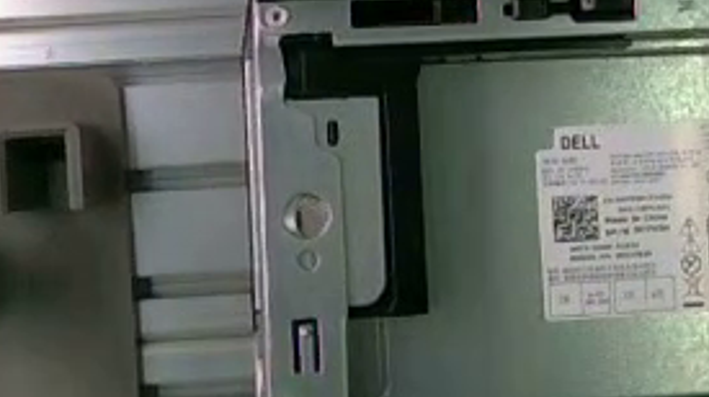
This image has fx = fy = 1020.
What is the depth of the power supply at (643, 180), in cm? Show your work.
Real span ≈ 7.8 cm
Endpoints: (636, 41), (656, 394)
Apparent span = √((656 - 636)² + (394 - 41)²) = 354 px
Distance = focal length · real span / apparent span = 1020 · 7.8 / 354 = 22.5 cm
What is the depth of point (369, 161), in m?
0.211
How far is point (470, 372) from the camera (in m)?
0.222
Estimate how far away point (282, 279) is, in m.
0.209
